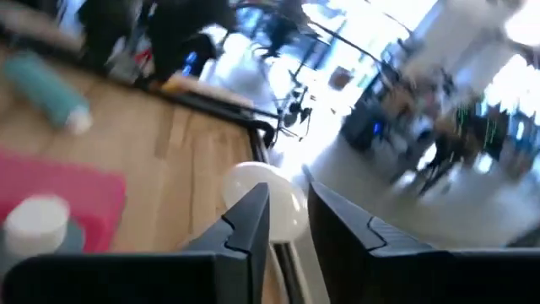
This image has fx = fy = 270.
| depth margin the spot at pixel (234, 27) over the spot at pixel (326, 232) (centimeters) | 28 |
| depth margin the spot at pixel (532, 177) over the spot at pixel (388, 198) (centimeters) | 89 |
| depth margin the spot at pixel (443, 19) over the spot at pixel (450, 159) (centimeters) | 50 |
| the spot at pixel (523, 147) distance from viewpoint (centimeters) | 342 |
